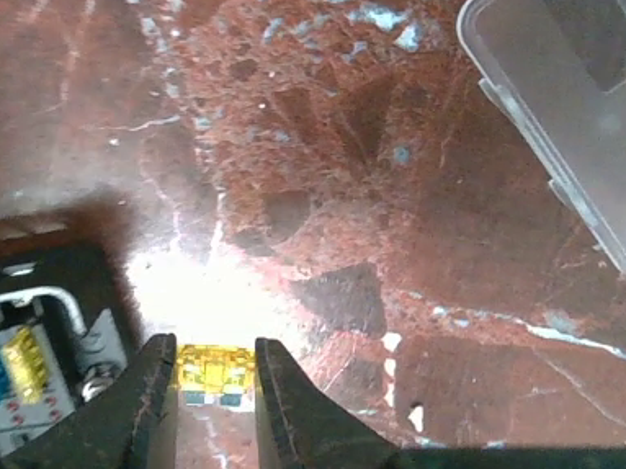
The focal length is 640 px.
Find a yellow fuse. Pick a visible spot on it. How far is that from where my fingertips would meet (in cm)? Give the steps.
Where the fingertips would meet: at (198, 349), depth ≈ 14.9 cm
Yellow fuse: at (25, 363), depth ≈ 17.5 cm
Forward = object depth − fingertip depth = 17.5 − 14.9 = 2.6 cm
Right of the fingertips ≈ -4.8 cm
Down from the fingertips ≈ 0.7 cm
Total distance = √(forward² + right² + down²) = √(2.6² + (-4.8)² + 0.7²) = 5.5 cm
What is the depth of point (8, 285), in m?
0.17
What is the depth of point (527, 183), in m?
0.17
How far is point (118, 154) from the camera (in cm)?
18.0
